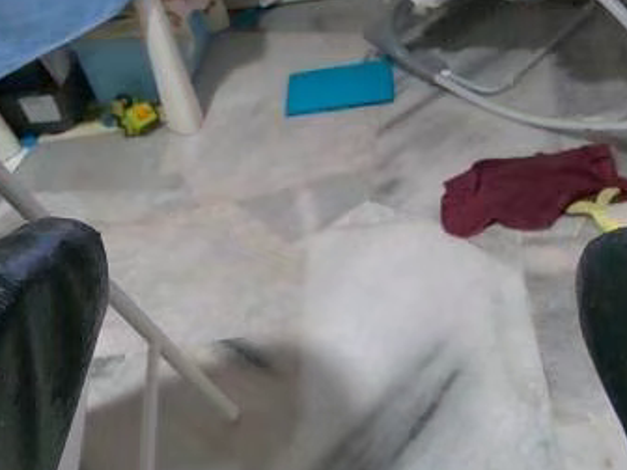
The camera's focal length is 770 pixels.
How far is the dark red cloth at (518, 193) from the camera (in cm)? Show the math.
Physical size ≈ 26.2 cm
Edge pixels: (443, 204), (624, 179)
Apparent size = √((624 - 443)² + (204 - 179)²) = 183 px
Distance = focal length · physical size / apparent size = 770 · 26.2 / 183 = 110.2 cm
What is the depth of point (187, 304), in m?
1.115
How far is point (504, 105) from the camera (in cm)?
130.4
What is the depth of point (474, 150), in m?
1.243
